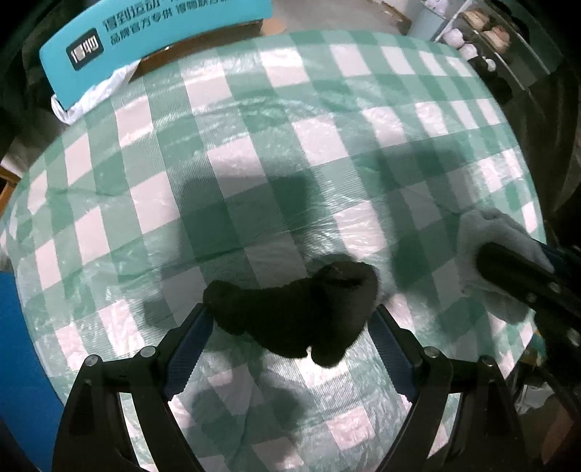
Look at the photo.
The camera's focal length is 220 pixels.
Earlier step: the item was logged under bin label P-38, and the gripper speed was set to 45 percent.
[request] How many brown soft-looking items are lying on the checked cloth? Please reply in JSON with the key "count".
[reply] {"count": 1}
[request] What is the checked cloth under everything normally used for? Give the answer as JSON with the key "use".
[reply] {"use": "covering and protecting a table"}
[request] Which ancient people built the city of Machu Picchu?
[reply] The Inca
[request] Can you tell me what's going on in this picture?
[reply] A dark gripper reaches over a table with a green-and-white checked cover, where a small brown soft-looking item lies between its fingers.
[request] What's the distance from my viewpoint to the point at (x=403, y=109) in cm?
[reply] The point at (x=403, y=109) appears at a camera distance of 14.7 cm.
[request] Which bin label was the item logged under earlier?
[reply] P-38
